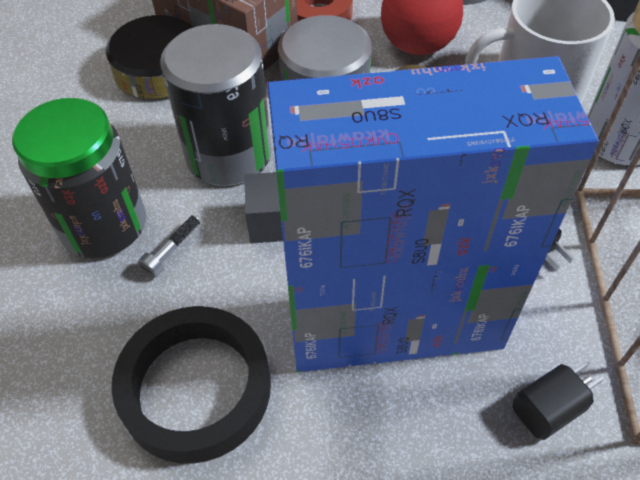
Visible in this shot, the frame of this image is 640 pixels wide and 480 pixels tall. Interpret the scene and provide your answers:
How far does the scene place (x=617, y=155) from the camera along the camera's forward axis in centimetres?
56.3

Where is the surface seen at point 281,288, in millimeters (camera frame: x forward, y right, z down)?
(512, -29, 36)

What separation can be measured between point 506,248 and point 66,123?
11.70 inches

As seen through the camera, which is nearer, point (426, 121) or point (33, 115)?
point (426, 121)

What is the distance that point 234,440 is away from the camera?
1.417 ft

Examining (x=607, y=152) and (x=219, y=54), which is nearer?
(x=219, y=54)

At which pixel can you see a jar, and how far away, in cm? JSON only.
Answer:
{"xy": [80, 176], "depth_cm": 45.6}

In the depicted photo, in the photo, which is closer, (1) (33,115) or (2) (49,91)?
(1) (33,115)

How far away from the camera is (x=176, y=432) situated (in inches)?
16.71

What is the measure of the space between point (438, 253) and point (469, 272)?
3.1 cm

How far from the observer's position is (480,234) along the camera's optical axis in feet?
1.179

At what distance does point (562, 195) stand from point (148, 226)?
1.082ft

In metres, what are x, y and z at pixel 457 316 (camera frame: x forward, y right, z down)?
(0.432, 0.086, 0.048)

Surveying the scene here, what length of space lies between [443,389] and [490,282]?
0.100 metres

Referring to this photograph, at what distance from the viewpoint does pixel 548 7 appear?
610 mm

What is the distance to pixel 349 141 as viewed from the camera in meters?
0.310

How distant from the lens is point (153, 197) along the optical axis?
564 mm

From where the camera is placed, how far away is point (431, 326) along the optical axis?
0.439m
